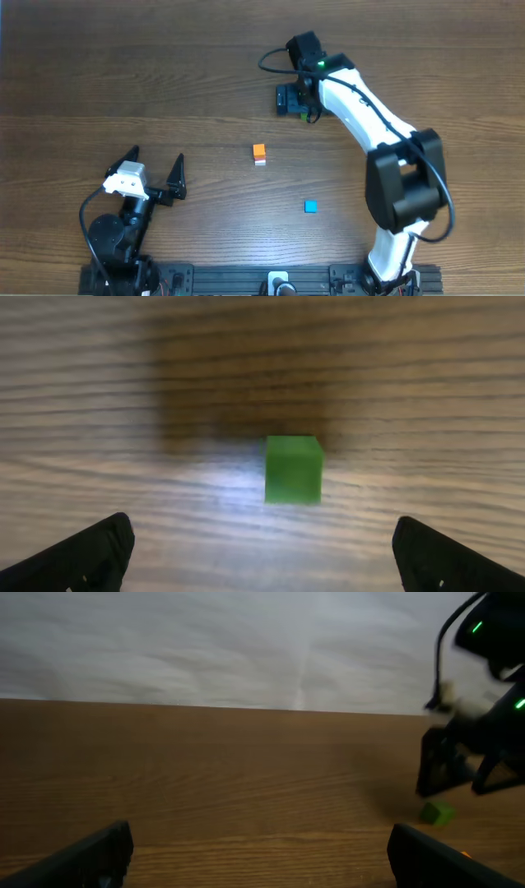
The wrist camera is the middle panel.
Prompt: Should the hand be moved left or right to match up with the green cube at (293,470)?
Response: right

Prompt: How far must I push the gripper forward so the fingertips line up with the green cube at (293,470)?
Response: 32 millimetres

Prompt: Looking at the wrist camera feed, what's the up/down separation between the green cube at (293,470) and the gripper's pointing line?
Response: 5 millimetres up

